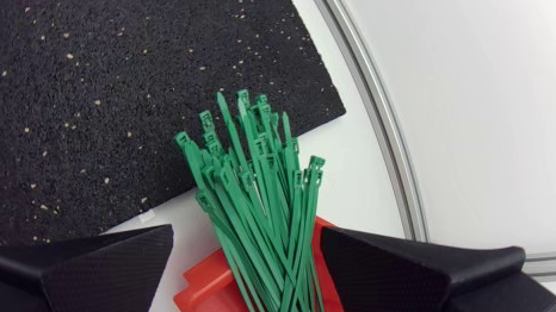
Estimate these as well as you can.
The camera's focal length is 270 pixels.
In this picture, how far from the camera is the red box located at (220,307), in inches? 9.8
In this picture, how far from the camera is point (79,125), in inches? 7.4
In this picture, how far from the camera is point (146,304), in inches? 3.1
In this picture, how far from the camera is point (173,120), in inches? 9.6
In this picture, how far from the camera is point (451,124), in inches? 15.6
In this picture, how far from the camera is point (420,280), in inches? 2.0
